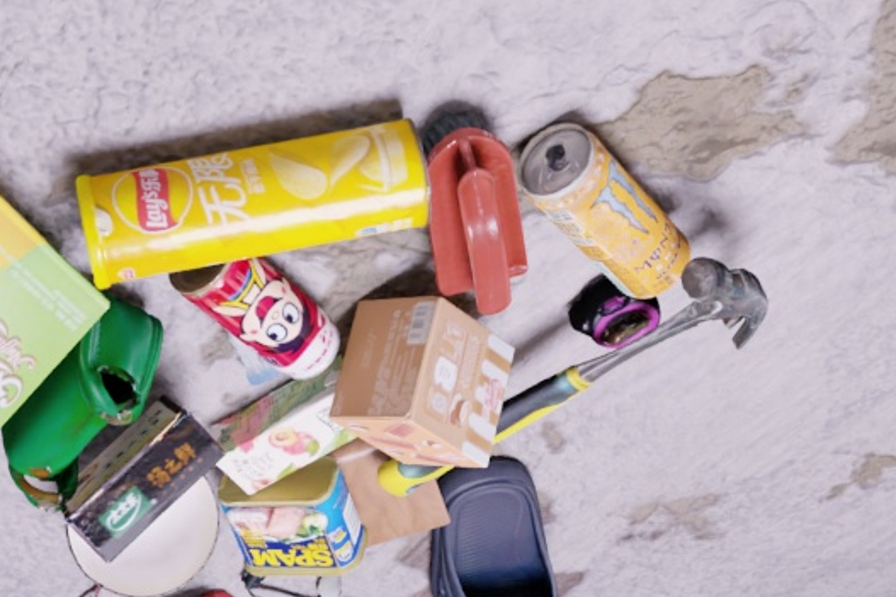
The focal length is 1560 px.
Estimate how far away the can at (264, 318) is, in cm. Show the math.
Edges: (209, 265), (327, 369)
Physical span across the line of sight ≈ 10.6 cm
Span in the image = sqrt((327 - 209)^2 + (369 - 265)^2) = 157 px
Depth = focal length * physical span / span in the image = 1560 * 10.6 / 157 = 105.3 cm
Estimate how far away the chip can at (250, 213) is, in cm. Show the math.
Edges: (83, 233), (425, 171)
Physical span across the line of sight ≈ 21.6 cm
Span in the image = sqrt((425 - 83)^2 + (233 - 171)^2) = 348 px
Depth = focal length * physical span / span in the image = 1560 * 21.6 / 348 = 96.8 cm
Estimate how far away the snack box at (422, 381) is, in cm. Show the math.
Edges: (337, 381), (507, 381)
Physical span across the line of sight ≈ 12.0 cm
Span in the image = 507 - 337 = 170 px
Depth = focal length * physical span / span in the image = 1560 * 12.0 / 170 = 110.1 cm
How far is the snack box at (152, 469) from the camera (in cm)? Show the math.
Edges: (77, 533), (198, 421)
Physical span across the line of sight ≈ 11.5 cm
Span in the image = sqrt((198 - 77)^2 + (533 - 421)^2) = 165 px
Depth = focal length * physical span / span in the image = 1560 * 11.5 / 165 = 108.7 cm
